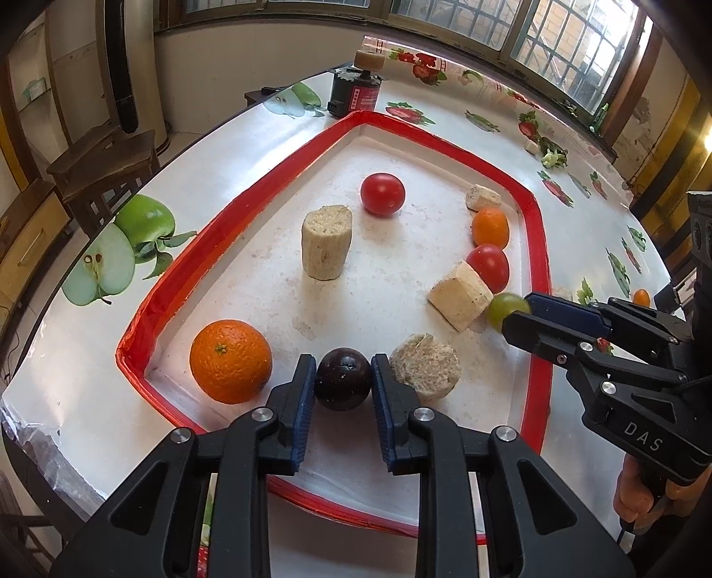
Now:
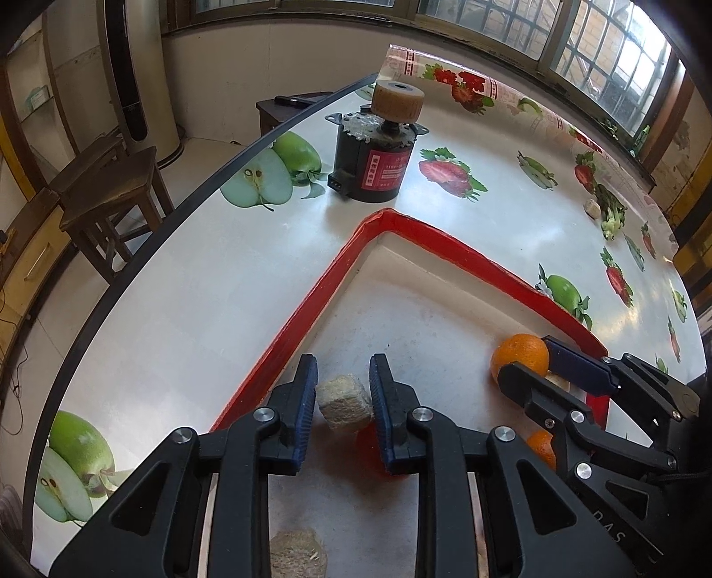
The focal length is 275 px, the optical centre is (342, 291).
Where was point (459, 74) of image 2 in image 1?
[416, 55]
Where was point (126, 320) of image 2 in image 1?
[205, 150]
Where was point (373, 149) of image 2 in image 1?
[356, 85]
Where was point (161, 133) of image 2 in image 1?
[150, 126]
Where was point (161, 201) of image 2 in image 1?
hidden
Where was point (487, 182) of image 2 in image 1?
[435, 120]
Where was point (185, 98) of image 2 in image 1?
[173, 94]
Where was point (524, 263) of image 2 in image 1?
hidden
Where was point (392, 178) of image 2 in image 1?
[367, 104]
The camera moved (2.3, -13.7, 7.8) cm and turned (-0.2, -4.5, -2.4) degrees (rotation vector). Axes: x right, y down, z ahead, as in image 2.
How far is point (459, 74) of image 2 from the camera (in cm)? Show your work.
Match in image 1: (416, 55)
Lens distortion: too large to triangulate
Depth by eye ≈ 26.1 cm
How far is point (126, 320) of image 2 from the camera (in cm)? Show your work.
Match in image 1: (205, 150)
Lens distortion: too large to triangulate
Depth by eye ≈ 11.4 cm
